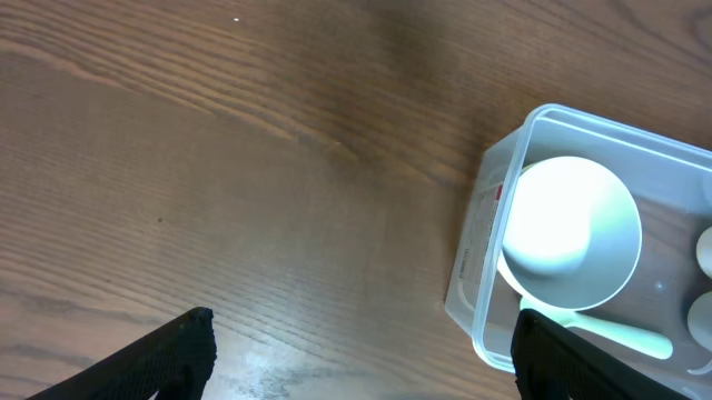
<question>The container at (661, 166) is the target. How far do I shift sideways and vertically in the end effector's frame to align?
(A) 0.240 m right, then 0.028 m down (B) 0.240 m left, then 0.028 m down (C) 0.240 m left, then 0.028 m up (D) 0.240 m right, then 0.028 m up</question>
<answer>A</answer>
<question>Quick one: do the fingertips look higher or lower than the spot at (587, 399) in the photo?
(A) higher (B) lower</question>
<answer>A</answer>
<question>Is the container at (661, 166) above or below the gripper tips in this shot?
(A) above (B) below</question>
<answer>A</answer>
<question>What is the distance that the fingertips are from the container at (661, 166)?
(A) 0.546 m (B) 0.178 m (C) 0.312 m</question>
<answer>C</answer>
